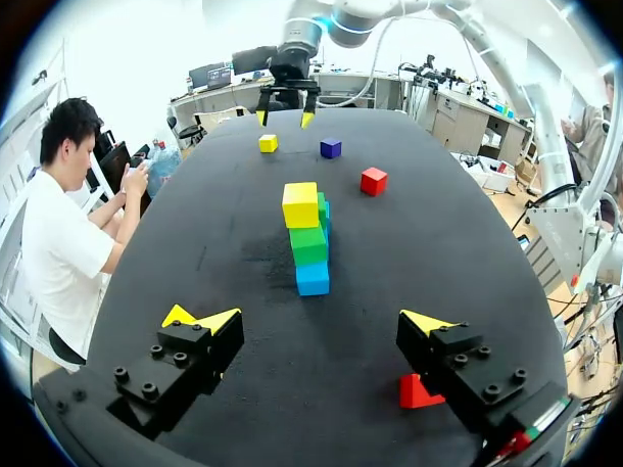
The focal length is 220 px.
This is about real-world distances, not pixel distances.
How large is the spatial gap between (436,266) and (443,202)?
0.454 ft

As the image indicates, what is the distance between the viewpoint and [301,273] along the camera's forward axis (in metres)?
0.203

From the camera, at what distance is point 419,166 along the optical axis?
1.278ft

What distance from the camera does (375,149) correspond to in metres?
0.436

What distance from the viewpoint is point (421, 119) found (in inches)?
78.56

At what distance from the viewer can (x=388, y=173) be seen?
0.369 metres

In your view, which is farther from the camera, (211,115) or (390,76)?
(390,76)

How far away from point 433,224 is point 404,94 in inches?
108.32

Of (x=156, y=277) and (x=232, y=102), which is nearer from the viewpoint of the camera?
(x=156, y=277)

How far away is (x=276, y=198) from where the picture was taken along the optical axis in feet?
1.088

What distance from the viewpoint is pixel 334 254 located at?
0.253 metres

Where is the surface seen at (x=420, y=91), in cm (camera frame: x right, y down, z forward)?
(122.7, -163.7, 183.5)

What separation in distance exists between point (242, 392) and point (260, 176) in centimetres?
34.2

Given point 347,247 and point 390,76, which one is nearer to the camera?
point 347,247

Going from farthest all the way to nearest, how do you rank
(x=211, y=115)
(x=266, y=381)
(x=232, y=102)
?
1. (x=232, y=102)
2. (x=211, y=115)
3. (x=266, y=381)

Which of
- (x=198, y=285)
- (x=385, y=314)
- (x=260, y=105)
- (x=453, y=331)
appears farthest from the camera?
(x=260, y=105)

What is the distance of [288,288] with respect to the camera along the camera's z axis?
0.226 m

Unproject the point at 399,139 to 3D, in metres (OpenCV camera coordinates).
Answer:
(0.225, -0.242, 0.482)

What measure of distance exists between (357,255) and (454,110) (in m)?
1.975

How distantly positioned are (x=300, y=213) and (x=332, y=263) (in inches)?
3.31

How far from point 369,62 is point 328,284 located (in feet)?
9.962

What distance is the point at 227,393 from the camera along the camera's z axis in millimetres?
148

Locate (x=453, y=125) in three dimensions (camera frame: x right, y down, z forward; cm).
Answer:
(126.5, -97.9, 143.5)
